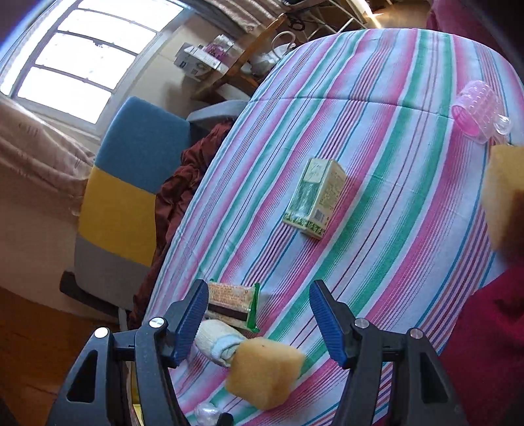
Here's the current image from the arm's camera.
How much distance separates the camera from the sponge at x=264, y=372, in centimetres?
13.8 cm or so.
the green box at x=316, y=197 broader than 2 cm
yes
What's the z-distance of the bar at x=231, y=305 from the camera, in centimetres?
The depth is 22.0 cm.
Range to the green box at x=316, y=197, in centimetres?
16.6 cm.
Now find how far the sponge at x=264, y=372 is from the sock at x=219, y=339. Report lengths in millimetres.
I'd say 56 mm.
